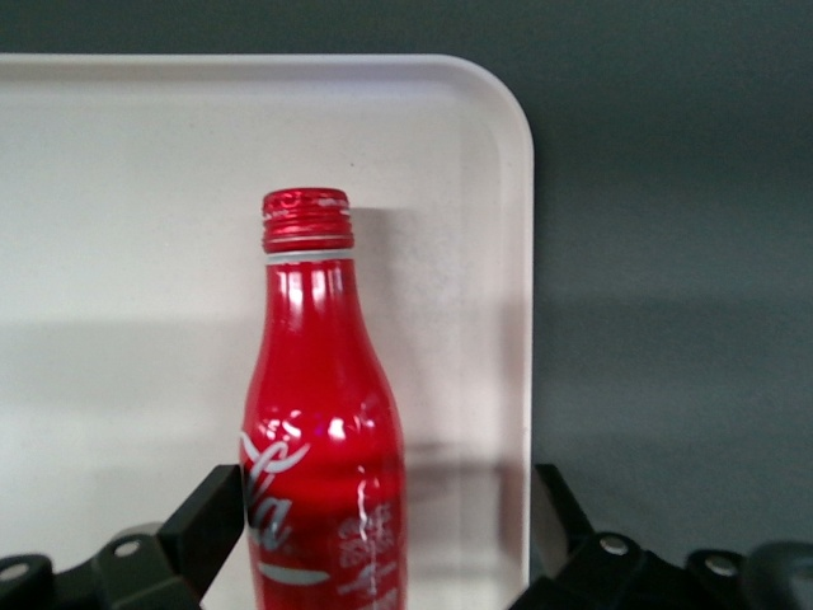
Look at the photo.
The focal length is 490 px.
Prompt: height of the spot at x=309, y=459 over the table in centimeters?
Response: 5.8

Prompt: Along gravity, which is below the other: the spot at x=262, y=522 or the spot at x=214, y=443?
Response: spot at x=214, y=443

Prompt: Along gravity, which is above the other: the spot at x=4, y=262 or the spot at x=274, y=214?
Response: spot at x=274, y=214

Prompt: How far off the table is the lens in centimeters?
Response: 19.1

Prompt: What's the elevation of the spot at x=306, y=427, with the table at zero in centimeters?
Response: 5.6

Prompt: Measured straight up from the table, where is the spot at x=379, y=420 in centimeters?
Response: 4.7

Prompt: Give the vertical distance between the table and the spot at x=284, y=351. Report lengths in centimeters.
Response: 4.7

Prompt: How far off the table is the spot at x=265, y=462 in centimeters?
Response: 5.5

